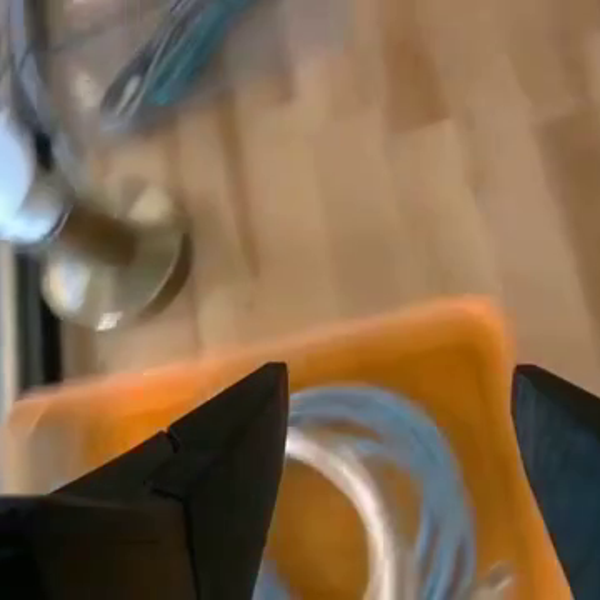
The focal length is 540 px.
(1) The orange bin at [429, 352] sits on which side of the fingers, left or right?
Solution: Right
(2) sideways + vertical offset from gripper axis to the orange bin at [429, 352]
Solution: 2.8 cm to the right and 7.5 cm down
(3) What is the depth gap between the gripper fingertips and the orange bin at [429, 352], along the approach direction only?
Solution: 18.4 cm
